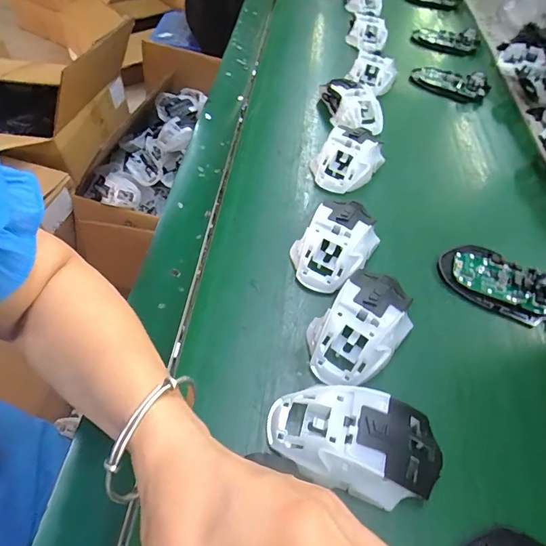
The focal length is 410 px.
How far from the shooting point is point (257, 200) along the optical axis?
0.455 metres

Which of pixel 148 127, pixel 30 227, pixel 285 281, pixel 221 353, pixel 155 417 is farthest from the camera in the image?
pixel 148 127

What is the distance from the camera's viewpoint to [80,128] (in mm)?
1097

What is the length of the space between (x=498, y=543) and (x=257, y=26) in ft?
2.388

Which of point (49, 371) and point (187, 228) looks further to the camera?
point (187, 228)

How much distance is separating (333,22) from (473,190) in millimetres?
499

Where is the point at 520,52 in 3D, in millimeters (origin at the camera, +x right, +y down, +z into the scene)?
(412, -367, 683)

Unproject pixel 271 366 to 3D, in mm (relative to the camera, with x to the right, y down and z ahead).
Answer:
(-1, 74, 325)

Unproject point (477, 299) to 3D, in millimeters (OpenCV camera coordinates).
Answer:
(190, 24, 380)

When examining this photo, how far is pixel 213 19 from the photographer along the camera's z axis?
119.5 centimetres

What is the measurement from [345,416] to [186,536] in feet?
0.487

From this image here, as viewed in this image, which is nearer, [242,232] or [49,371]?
[49,371]

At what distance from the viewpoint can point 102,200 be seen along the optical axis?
88.6 centimetres

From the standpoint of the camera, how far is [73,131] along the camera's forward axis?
111.0cm

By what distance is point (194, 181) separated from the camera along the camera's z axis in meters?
0.455

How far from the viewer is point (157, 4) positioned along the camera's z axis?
195.5 cm

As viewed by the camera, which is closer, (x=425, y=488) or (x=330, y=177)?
(x=425, y=488)

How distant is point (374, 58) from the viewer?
60.2cm

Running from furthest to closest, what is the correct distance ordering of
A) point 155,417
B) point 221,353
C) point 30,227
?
point 221,353, point 30,227, point 155,417

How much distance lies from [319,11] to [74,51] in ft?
5.028

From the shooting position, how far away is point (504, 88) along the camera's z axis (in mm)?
668

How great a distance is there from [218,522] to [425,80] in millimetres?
685

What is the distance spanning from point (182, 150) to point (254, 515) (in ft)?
2.841
